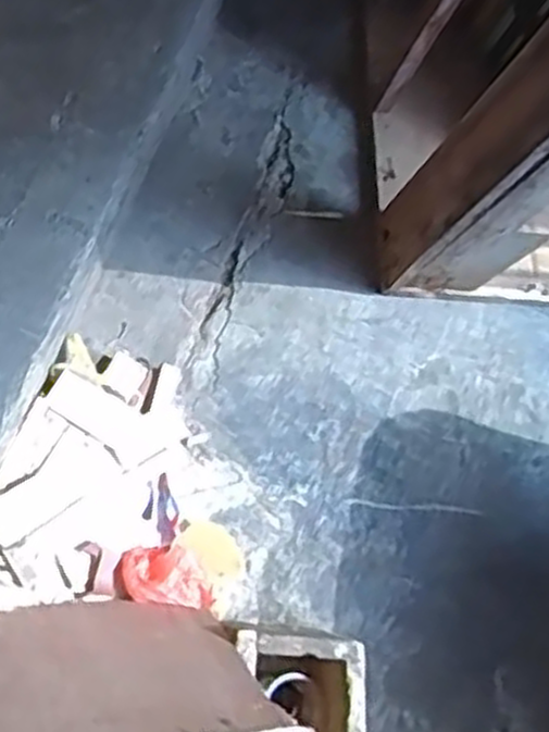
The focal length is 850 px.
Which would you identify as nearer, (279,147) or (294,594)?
(294,594)

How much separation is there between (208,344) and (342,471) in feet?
0.808

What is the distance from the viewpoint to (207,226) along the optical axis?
1.238 meters

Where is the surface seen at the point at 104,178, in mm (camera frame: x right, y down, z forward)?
(-221, -244, 1069)

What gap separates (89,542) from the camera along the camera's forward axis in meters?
1.030

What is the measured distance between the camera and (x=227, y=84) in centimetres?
128.7

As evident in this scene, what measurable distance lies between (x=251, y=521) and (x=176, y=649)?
238 millimetres

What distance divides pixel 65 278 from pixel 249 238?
315 millimetres

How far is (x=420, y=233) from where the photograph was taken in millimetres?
1156

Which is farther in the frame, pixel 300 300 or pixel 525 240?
pixel 300 300

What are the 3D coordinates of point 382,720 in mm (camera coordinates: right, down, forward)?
(120, 417, 1121)

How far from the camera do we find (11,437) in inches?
39.76

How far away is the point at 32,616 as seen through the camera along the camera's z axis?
988mm

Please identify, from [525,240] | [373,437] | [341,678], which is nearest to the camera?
[341,678]

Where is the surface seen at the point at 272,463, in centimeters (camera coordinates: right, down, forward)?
(-0.8, 12.6, 116.9)

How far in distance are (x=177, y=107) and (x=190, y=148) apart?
0.282ft

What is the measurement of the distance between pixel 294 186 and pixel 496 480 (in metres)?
0.495

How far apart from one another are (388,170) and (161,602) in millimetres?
703

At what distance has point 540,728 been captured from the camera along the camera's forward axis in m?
1.183

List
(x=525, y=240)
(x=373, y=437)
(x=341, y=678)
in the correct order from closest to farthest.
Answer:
(x=341, y=678) < (x=525, y=240) < (x=373, y=437)

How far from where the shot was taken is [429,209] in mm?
1133

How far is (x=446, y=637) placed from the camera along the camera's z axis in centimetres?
117.5
